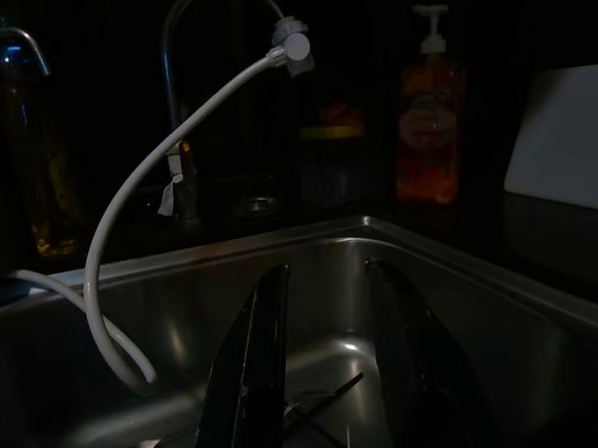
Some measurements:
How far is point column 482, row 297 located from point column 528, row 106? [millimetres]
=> As the crow flies, point column 482, row 297 to point column 528, row 106 is 382 millimetres.
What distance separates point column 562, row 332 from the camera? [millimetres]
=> Point column 562, row 332 appears at a camera distance of 324 millimetres.
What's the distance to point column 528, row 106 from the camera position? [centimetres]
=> Measured from the camera, point column 528, row 106 is 60.9 centimetres away.
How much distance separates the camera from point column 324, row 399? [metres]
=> The distance between the lens and point column 324, row 399 is 0.519 metres.
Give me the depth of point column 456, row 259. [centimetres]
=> Seen from the camera, point column 456, row 259 lies at a depth of 44.7 centimetres.
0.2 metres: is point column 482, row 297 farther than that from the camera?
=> yes
